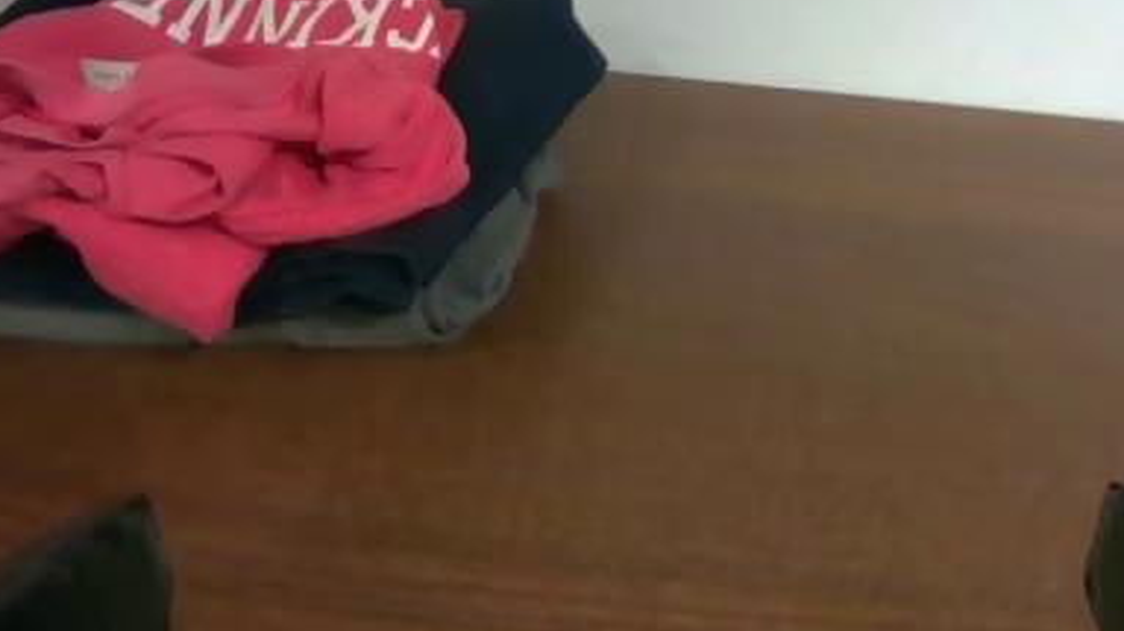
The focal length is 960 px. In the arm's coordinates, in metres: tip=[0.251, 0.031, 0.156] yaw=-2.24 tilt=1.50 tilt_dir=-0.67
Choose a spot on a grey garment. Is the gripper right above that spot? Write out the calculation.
Grey garment: pixel (462, 297)
Spot straight below the gripper: below the picture
Gap right in the picture ≈ -0.058 m
Gap up in the picture ≈ 0.232 m
Picture right, in the arm's axes = (cos(yaw), sin(yaw)) = (cos(-2.24), sin(-2.24)) = (-0.620, -0.784)
Picture up, in the arm's axes = (-sin(yaw), cos(yaw)) = (0.784, -0.620)
Move = gap right * picture right + gap up * picture up = -0.058 * (-0.620, -0.784) + 0.232 * (0.784, -0.620) = (0.218, -0.098) m
Goal = tip + move = (0.251, 0.031) + (0.218, -0.098) = (0.469, -0.067) m
Length of the move = sqrt(0.218^2 + (-0.098)^2) = 0.239 m
Lined up (within 0.02 m)? 0.239 >= 0.02, so no
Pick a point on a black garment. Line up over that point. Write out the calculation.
Black garment: pixel (526, 66)
Spot straight below the gripper: below the picture
Gap right in the picture ≈ -0.046 m
Gap up in the picture ≈ 0.345 m
Picture right, in the arm's axes = (cos(yaw), sin(yaw)) = (cos(-2.24), sin(-2.24)) = (-0.620, -0.784)
Picture up, in the arm's axes = (-sin(yaw), cos(yaw)) = (0.784, -0.620)
Move = gap right * picture right + gap up * picture up = -0.046 * (-0.620, -0.784) + 0.345 * (0.784, -0.620) = (0.299, -0.178) m
Goal = tip + move = (0.251, 0.031) + (0.299, -0.178) = (0.550, -0.147) m
Length of the move = sqrt(0.299^2 + (-0.178)^2) = 0.348 m
Already lined up (within 0.02 m)? 0.348 >= 0.02, so no
